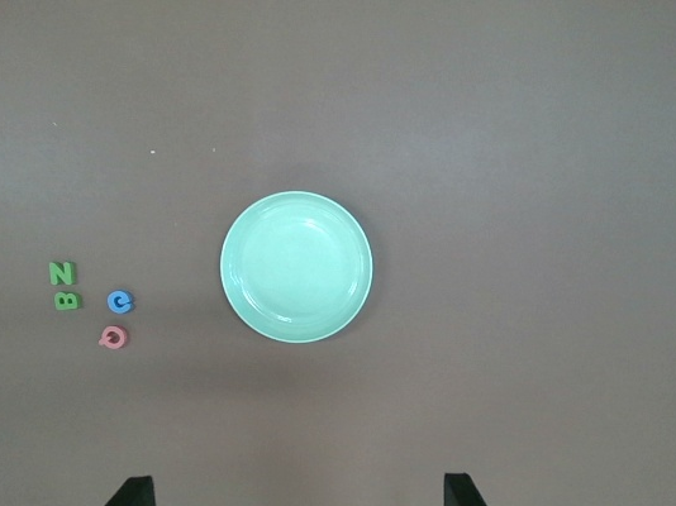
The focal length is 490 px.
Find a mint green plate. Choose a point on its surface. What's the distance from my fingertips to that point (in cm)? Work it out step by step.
Where the fingertips would meet: pixel (299, 483), depth ~ 16.4 cm
Mint green plate: pixel (296, 253), depth ~ 65.6 cm
Ahead = object depth - fingertip depth = 65.6 - 16.4 = 49.2 cm
Right of the fingertips ~ -3.6 cm
Down from the fingertips ~ -12.9 cm
Total distance = sqrt(ahead**2 + right**2 + down**2) = sqrt(49.2**2 + (-3.6)**2 + (-12.9)**2) = 51.0 cm
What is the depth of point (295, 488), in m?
0.722
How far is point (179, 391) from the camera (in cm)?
70.0
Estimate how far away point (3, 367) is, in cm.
70.4
